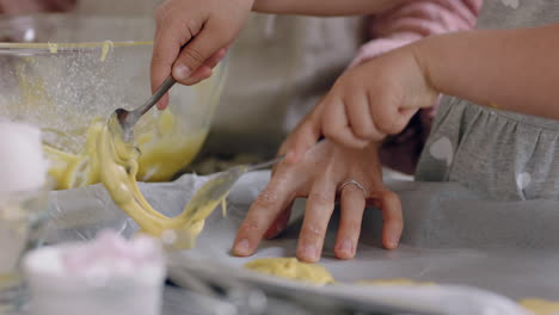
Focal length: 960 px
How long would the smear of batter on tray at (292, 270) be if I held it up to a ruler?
2.6 inches
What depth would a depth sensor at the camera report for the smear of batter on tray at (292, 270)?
27.7 inches
